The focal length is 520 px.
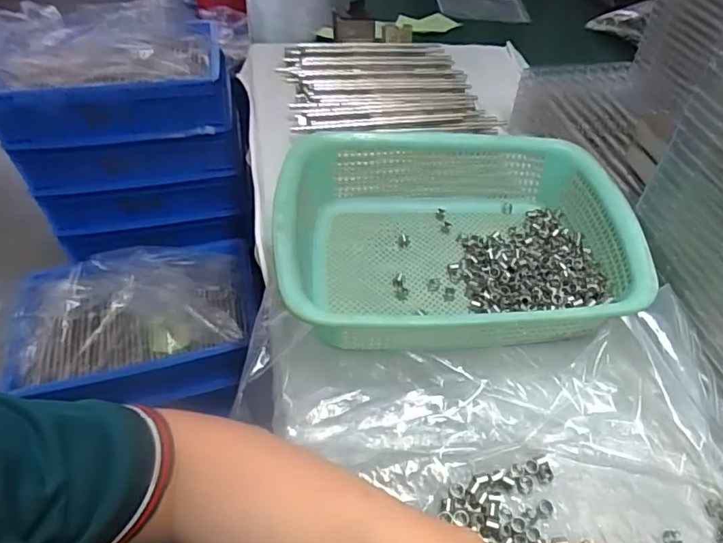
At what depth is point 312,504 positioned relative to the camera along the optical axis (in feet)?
0.95

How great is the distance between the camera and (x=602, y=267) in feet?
1.47

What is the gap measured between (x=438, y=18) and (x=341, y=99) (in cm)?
41.7

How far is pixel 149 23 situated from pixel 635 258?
1.12 metres

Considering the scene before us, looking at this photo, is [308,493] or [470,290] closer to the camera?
[308,493]

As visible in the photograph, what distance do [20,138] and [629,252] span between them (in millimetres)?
1101

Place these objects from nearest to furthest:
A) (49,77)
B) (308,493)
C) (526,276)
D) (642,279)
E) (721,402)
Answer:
1. (308,493)
2. (721,402)
3. (642,279)
4. (526,276)
5. (49,77)

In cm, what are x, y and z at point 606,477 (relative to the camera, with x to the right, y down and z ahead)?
(17.5, 14.8, 34.5)

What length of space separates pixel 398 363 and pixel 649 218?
0.820ft

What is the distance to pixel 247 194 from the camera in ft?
4.11

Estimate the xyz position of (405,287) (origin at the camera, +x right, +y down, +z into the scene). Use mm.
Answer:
(42, 15, 475)

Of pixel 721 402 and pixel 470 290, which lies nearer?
pixel 721 402

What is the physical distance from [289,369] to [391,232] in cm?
17.6

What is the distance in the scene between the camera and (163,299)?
102.8 centimetres

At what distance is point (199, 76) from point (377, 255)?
2.521ft

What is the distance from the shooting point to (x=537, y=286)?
1.482ft

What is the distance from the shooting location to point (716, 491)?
329mm

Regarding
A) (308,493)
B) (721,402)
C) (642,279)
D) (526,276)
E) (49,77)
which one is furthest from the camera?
(49,77)

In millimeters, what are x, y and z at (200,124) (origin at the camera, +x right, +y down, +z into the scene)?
(-306, -288, 1124)

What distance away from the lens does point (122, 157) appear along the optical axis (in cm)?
116.2

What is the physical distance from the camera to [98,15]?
120.3 cm

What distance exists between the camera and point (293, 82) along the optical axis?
76.6 cm

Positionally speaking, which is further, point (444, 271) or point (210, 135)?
point (210, 135)
